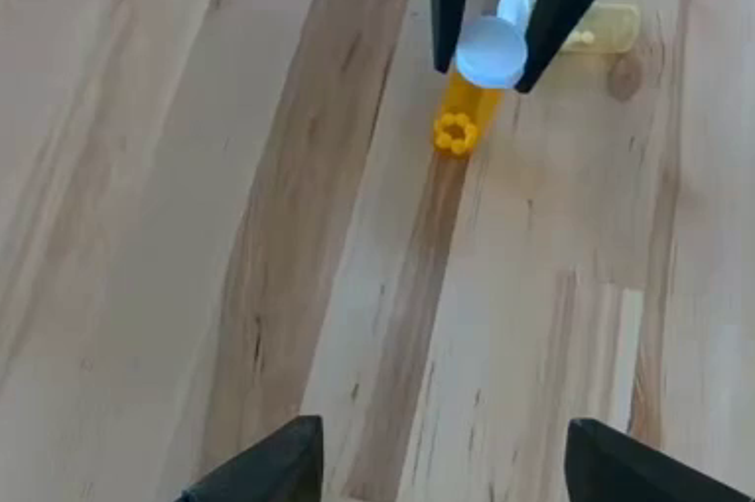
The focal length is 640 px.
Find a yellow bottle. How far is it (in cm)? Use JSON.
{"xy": [487, 65], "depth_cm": 22.5}
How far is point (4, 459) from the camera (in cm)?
23.0
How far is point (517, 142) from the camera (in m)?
0.288
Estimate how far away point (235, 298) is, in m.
0.255
